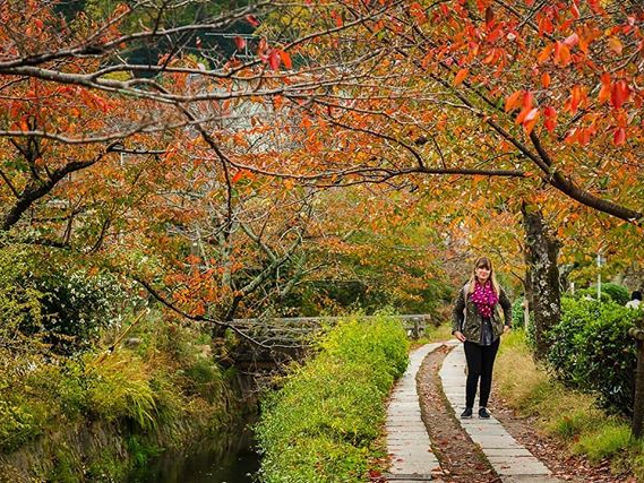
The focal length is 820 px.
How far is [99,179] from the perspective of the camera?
9248 millimetres

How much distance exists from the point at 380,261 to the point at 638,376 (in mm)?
17996

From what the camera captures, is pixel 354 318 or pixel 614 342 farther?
pixel 354 318

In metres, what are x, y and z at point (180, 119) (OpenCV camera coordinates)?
(-0.60, -0.51, 3.45)

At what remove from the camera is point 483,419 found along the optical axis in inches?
370

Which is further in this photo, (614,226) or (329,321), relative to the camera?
(329,321)

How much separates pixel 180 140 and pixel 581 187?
3.38 m

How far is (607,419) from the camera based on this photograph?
7910 millimetres

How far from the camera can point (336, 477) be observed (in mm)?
6331

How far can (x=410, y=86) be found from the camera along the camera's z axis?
286 inches

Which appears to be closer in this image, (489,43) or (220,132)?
(489,43)

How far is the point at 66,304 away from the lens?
12479 mm

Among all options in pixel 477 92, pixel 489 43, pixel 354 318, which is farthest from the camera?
pixel 354 318

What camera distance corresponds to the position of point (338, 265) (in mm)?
21917

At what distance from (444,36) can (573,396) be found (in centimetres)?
474

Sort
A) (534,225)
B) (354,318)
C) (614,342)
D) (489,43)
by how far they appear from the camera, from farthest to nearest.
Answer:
(354,318), (534,225), (614,342), (489,43)

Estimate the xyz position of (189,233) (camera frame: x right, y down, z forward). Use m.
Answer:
(-2.72, -0.16, 16.79)

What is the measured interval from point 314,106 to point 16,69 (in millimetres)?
2961

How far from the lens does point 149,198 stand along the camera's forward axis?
10.7 metres

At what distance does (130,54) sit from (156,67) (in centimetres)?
497

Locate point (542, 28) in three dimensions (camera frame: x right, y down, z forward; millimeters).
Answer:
(1235, -1190, 4539)

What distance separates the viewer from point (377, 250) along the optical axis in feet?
79.1

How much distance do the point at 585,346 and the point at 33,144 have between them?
5.95 meters
